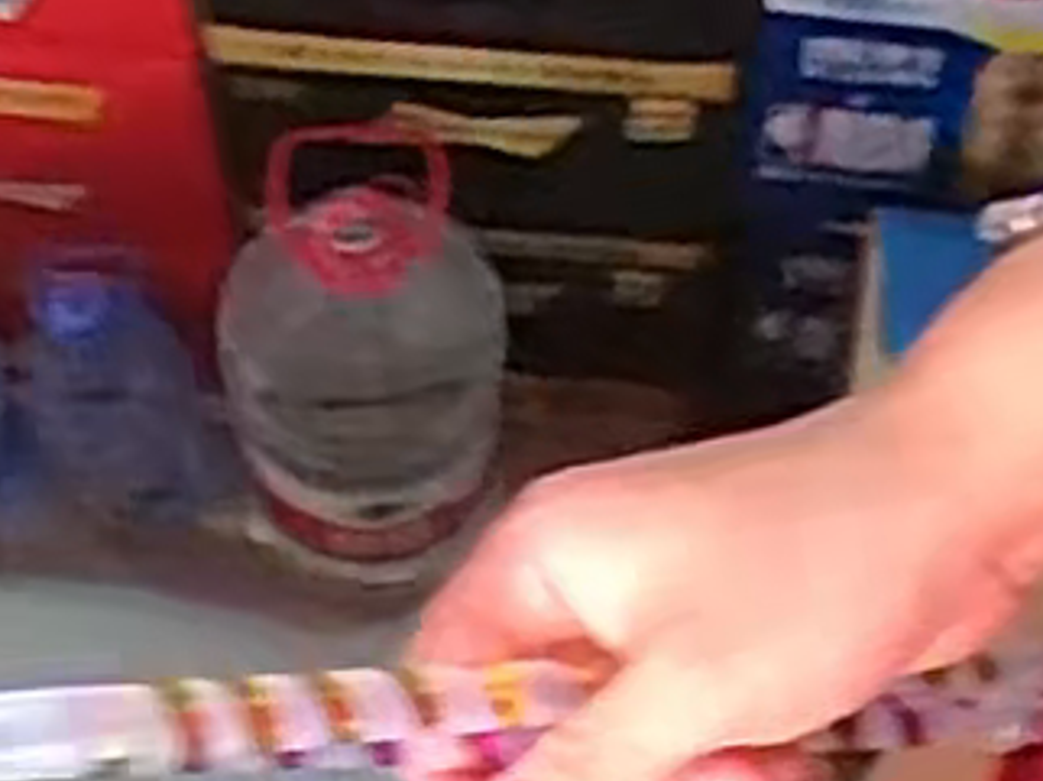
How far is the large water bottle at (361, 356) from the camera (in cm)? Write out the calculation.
Endpoints: (335, 124), (393, 588)
Actual size ≈ 26.2 cm
Apparent size = √((393 - 335)² + (588 - 124)²) = 468 px
Focal length ≈ 2210 px
Depth = focal length × actual size / apparent size = 2210 × 26.2 / 468 = 123.7 cm
